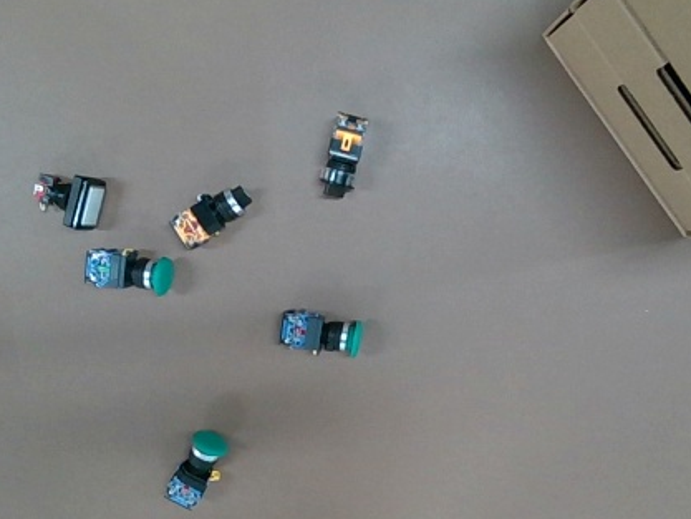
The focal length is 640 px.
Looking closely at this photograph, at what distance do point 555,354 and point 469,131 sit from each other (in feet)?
0.79

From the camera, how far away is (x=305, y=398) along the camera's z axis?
0.66 meters

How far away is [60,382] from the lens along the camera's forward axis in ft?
2.20

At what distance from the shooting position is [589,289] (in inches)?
25.16

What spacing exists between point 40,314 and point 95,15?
0.986 ft

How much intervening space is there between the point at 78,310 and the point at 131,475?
0.18m

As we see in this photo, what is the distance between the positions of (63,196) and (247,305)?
0.21 m

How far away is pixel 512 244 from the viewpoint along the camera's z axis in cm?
63.8

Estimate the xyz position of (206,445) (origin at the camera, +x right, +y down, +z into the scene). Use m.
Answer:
(-0.142, 0.190, 0.645)

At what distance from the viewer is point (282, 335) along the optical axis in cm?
63.3

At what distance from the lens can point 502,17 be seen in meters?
0.62

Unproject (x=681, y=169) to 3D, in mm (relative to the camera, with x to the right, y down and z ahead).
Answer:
(284, -75, 539)

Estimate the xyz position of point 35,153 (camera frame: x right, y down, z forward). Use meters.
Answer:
(-0.307, -0.104, 0.650)

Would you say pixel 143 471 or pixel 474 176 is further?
pixel 143 471

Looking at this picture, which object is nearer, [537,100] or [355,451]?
[537,100]

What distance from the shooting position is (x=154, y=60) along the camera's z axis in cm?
63.7

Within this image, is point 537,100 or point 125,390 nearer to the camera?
point 537,100

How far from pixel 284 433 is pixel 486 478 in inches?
8.67

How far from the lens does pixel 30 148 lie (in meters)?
0.65

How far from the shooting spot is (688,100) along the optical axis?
0.46 meters

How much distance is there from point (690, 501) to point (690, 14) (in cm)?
50.9
